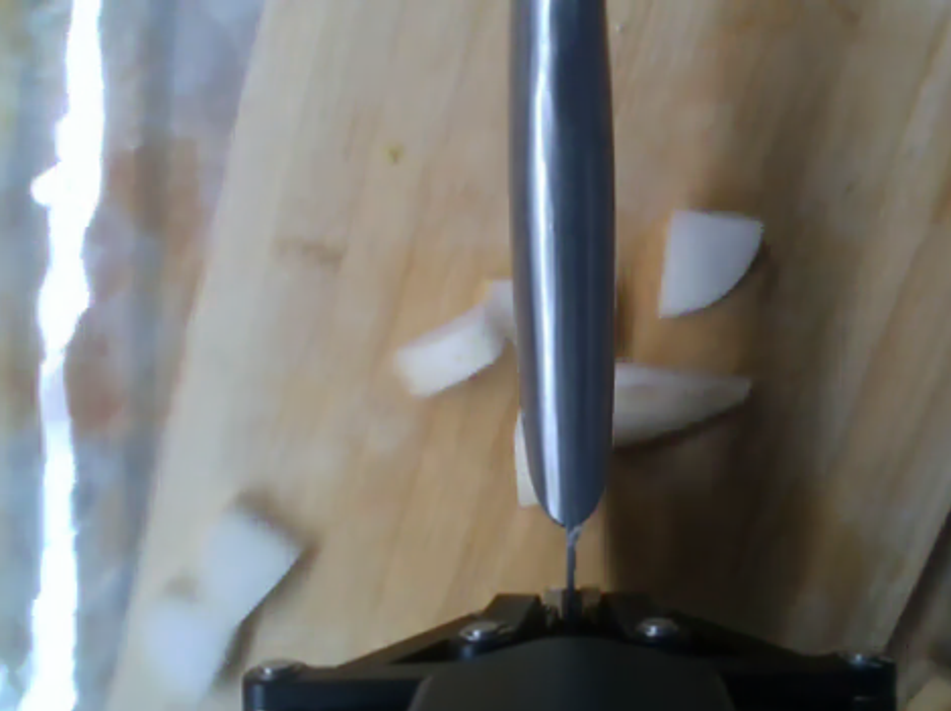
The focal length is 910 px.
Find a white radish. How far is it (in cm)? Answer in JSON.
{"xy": [714, 240], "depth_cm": 27.4}
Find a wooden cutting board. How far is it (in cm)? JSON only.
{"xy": [899, 124], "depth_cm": 27.2}
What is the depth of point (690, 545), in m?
0.301
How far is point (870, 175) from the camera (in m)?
0.275
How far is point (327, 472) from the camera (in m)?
0.300
